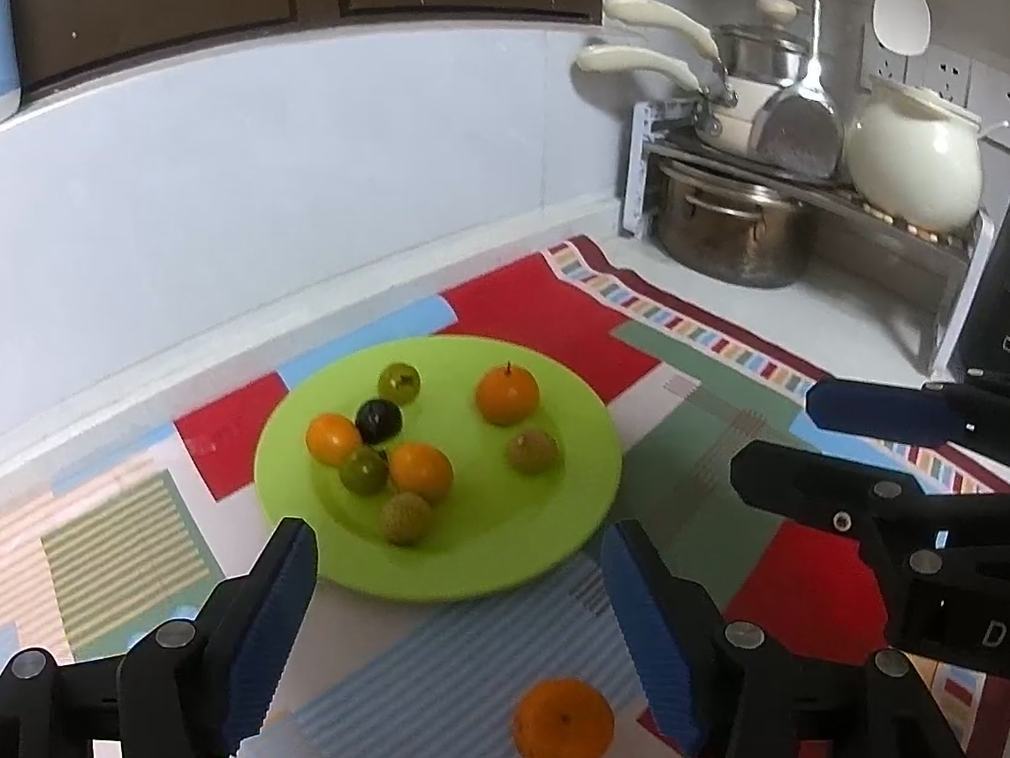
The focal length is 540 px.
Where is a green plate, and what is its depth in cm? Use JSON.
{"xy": [502, 524], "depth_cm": 29.0}
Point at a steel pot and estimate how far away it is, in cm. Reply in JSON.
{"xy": [732, 229], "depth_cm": 49.1}
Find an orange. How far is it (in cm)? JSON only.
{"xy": [561, 729], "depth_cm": 17.5}
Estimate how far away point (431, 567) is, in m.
0.261
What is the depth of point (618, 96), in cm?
53.3
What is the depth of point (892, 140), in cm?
33.0
